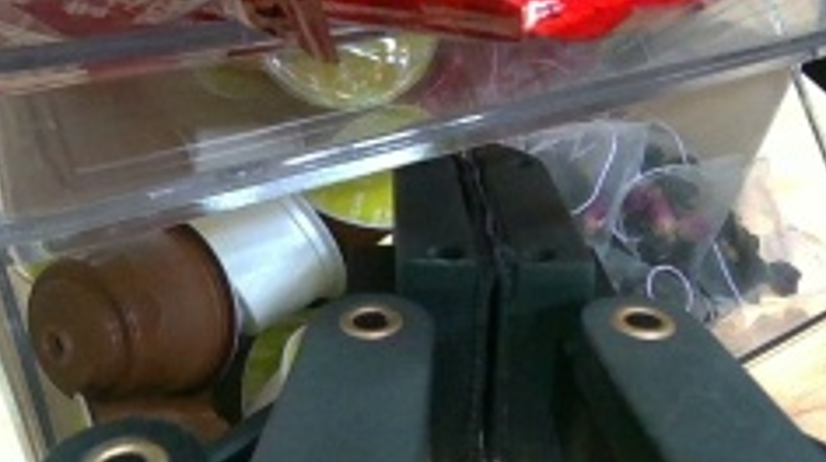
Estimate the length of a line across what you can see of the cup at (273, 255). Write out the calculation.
Actual size ≈ 2.8 cm
Opposite edges: (229, 276), (327, 230)
Size in the image = √((327 − 229)² + (276 − 230)²) = 108 px
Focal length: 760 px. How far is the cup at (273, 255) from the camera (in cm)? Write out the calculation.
Depth = focal length × actual size ÷ size in the image = 760 × 2.8 ÷ 108 = 19.7 cm
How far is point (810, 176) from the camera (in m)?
0.28
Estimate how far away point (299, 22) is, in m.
0.06
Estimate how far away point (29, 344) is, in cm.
16.4
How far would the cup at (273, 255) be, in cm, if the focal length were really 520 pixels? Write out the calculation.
Depth = focal length × actual size ÷ size in the image = 520 × 2.8 ÷ 108 = 13.5 cm
